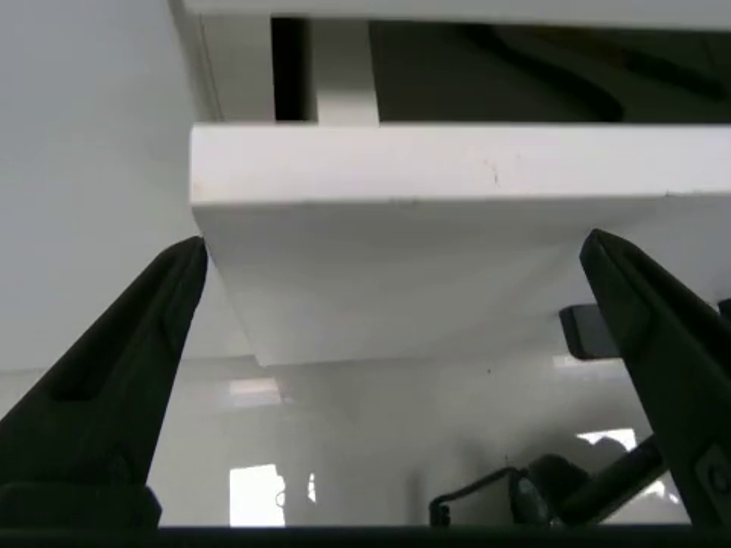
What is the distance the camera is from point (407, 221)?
0.366 feet

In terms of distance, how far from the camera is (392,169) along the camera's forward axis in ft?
0.344

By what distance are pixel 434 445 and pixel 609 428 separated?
21.5 cm

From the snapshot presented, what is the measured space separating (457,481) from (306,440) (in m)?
0.176

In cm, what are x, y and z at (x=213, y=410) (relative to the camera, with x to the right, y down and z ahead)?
(-16.8, 15.2, 54.7)

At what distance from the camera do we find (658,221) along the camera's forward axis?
12.4cm

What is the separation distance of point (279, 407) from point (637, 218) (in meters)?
0.494

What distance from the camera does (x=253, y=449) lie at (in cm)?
53.8

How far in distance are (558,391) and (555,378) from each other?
0.054 ft

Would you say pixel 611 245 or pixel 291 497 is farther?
pixel 291 497

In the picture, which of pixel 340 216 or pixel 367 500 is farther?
pixel 367 500

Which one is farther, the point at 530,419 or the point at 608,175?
the point at 530,419

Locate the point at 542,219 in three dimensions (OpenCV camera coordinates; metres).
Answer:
(0.042, -0.013, 0.116)

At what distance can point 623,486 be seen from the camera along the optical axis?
1.333ft

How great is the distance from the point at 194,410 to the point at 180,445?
39 mm

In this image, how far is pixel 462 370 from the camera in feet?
1.959

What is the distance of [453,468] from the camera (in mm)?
558

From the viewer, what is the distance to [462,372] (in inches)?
23.50

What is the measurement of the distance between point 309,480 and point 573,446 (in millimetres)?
309

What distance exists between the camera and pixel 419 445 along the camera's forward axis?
561 mm

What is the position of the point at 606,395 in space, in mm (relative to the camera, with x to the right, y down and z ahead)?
(296, 149, 603)
